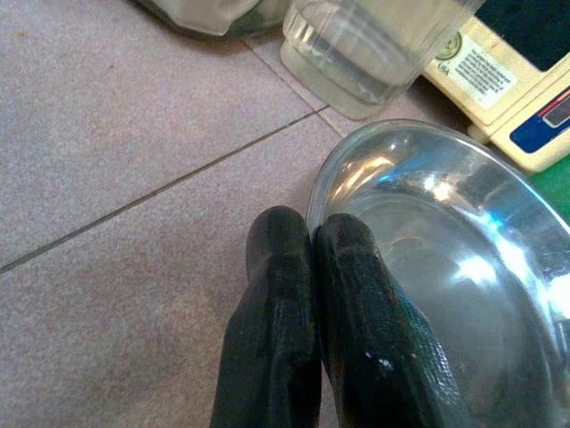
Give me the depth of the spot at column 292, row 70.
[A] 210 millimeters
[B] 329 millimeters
A

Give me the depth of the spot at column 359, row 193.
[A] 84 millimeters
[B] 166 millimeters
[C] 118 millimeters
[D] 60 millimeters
B

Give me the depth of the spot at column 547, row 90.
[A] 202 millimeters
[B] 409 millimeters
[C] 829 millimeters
A

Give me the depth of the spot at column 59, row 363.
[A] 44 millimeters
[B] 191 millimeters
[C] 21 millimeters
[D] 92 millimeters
D

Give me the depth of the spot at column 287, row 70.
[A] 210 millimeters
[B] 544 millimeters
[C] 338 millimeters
A

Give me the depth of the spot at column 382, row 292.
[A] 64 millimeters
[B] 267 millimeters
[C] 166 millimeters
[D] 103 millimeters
A

